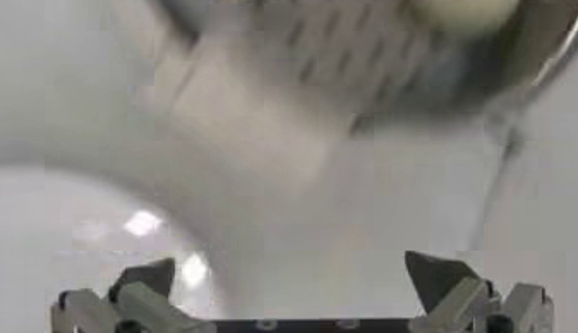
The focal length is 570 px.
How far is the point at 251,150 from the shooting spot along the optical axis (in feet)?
0.88

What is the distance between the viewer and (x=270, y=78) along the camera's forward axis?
0.26 meters

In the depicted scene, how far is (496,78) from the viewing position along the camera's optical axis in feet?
1.09

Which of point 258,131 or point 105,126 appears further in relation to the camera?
point 105,126

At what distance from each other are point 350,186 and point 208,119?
281 mm

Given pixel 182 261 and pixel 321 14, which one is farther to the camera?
pixel 182 261

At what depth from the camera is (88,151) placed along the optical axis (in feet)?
1.37

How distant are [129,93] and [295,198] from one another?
0.548 feet

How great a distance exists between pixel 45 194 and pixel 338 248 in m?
0.26

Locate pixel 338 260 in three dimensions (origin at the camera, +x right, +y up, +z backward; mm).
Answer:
(44, -84, -518)

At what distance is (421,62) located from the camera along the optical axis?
356mm

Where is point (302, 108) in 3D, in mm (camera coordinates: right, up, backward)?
(6, 27, -269)

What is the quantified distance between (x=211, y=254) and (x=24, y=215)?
5.84 inches

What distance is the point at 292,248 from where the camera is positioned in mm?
497

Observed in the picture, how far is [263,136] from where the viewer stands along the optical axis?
0.27 metres

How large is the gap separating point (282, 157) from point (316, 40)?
0.09 m

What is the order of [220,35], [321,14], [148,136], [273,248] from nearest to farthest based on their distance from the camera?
[220,35] → [321,14] → [148,136] → [273,248]

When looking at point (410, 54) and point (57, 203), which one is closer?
point (410, 54)

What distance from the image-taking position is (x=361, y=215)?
525 millimetres

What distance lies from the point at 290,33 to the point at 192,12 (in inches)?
2.71

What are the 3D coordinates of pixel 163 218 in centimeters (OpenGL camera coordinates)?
(-9.3, -3.8, -41.6)

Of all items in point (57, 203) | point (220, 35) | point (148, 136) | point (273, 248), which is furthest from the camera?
point (273, 248)

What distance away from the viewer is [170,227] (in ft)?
1.37
